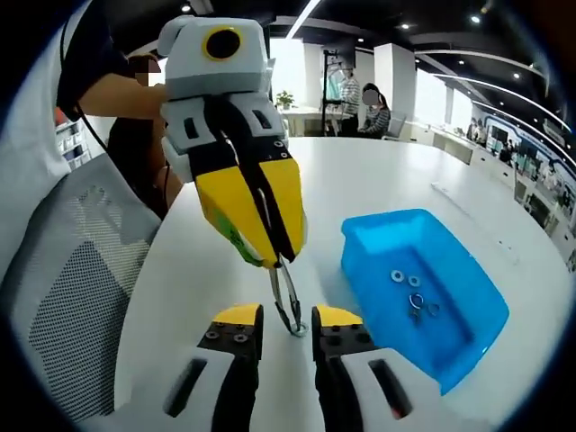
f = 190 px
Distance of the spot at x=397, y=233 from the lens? That's 19.4 cm.
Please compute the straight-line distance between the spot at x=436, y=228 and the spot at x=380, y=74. Roughly 454.7 cm in a straight line.
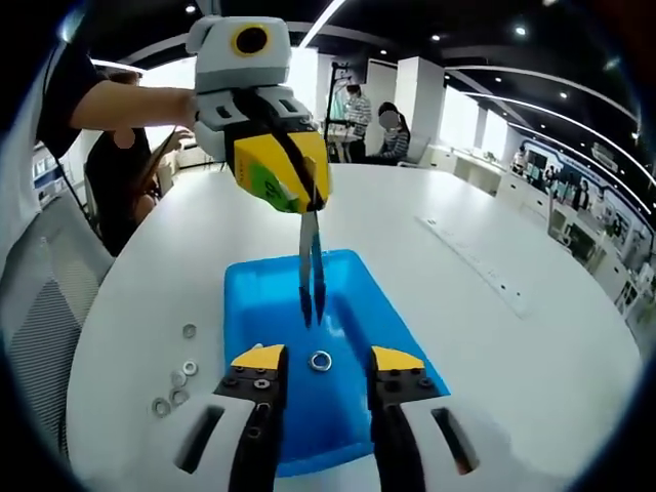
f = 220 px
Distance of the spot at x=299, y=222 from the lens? That's 36.5 cm.
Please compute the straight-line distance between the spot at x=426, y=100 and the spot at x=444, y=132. Roughly 92.7 cm in a straight line.
